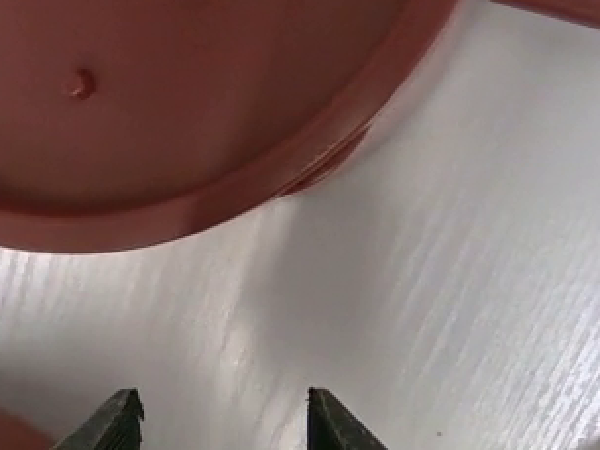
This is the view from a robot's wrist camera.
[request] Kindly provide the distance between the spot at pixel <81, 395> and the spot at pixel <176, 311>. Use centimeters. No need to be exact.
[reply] 4 cm
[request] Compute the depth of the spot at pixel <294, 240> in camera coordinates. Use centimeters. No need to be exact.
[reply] 19 cm
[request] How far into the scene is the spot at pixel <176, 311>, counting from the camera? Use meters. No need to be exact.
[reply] 0.20 m
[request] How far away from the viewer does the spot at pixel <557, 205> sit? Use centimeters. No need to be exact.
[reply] 18 cm
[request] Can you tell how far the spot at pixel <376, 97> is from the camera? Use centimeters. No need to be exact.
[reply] 12 cm
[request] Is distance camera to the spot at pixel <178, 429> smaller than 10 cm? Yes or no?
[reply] No
